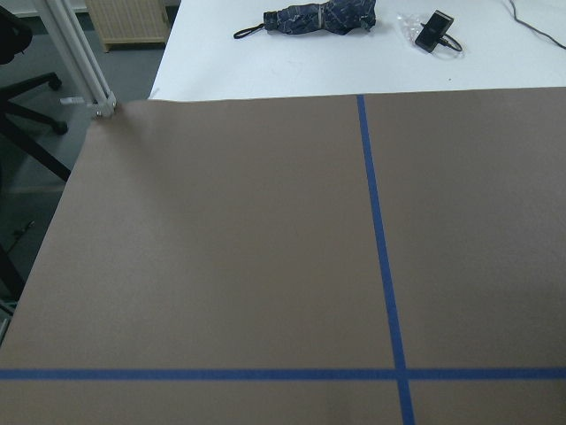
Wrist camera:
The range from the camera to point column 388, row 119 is 581 mm.
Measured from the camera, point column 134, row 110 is 626 mm away.
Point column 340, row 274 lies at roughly 442 mm from the camera.
